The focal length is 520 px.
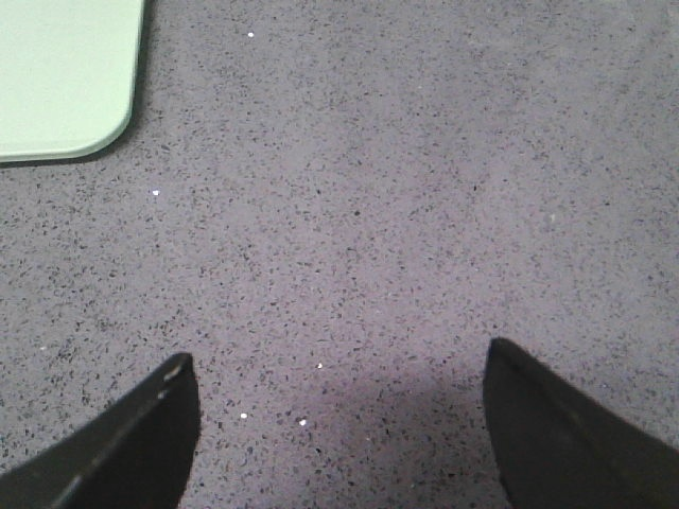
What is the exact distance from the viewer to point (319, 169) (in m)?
0.316

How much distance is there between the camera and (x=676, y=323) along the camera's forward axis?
27.4 centimetres

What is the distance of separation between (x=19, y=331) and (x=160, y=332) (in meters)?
0.069

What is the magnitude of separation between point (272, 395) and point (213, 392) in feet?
0.091

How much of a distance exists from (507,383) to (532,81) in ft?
1.012

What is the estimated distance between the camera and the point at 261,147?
323 millimetres

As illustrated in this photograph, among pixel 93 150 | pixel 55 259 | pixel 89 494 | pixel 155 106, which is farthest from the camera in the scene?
pixel 155 106

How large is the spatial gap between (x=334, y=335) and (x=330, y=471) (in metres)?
0.063

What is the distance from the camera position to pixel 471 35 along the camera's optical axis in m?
0.379

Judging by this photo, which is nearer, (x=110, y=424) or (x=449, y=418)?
(x=110, y=424)

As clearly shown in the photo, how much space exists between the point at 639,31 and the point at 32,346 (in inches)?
17.43

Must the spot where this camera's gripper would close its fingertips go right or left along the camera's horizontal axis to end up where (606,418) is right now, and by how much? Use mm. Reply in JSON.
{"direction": "right", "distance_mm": 39}

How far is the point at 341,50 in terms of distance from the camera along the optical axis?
0.367 meters

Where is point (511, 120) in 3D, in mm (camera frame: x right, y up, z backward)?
(114, 79, -340)

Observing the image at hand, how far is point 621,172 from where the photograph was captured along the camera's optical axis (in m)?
0.322

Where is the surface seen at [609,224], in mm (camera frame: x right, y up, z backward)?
(157, 10, -303)

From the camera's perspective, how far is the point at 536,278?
0.932 feet

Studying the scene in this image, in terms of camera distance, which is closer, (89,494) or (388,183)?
(89,494)

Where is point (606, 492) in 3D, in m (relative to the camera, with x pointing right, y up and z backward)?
(0.034, -0.032, -0.067)

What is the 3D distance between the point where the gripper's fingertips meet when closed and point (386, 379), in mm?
144

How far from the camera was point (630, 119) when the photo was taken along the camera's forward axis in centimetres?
34.3

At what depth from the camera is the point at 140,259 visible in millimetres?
283

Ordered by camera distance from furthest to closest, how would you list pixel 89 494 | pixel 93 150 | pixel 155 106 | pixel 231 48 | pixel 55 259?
pixel 231 48 > pixel 155 106 > pixel 93 150 > pixel 55 259 > pixel 89 494

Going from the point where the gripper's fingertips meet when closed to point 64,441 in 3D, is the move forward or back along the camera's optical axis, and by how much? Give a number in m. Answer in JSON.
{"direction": "back", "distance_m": 0.037}

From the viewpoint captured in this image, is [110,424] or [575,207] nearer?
[110,424]

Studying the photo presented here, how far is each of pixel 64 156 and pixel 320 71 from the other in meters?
0.170

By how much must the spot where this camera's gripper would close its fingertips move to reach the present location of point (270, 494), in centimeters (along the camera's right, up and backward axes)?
(-3.2, -7.8, -11.2)
